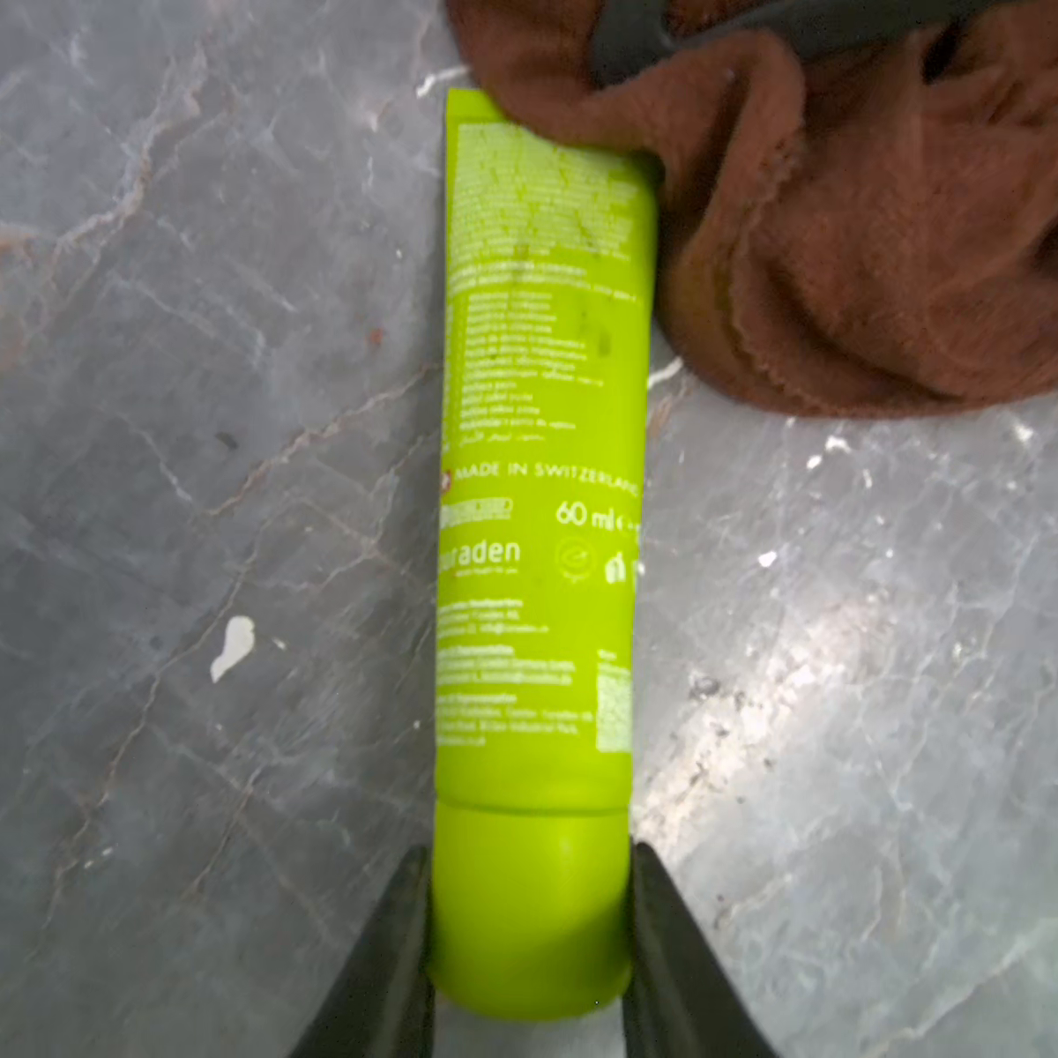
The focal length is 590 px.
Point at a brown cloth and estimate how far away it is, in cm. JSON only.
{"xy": [980, 214], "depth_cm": 11.4}
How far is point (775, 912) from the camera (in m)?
0.11
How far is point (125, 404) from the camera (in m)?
0.11
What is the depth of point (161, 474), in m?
0.11
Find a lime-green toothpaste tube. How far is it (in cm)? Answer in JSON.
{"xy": [551, 211], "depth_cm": 10.3}
